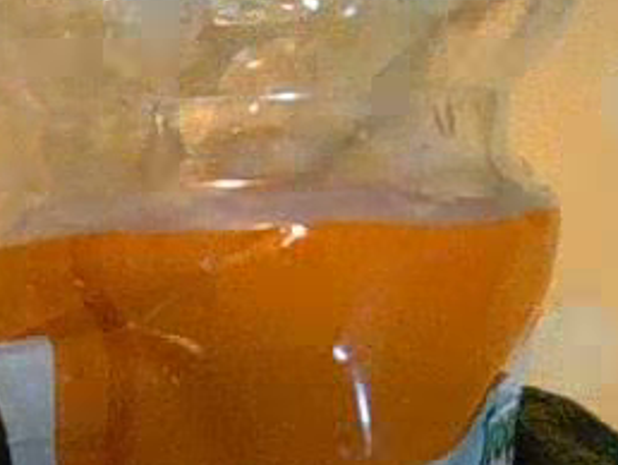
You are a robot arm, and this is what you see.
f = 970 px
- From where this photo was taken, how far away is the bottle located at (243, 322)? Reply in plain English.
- About 65 mm.
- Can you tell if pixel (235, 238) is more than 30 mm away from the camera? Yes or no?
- Yes.
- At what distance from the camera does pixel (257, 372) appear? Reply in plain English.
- Pixel (257, 372) sits about 65 mm away.
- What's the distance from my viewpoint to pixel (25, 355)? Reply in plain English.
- About 70 mm from the camera.
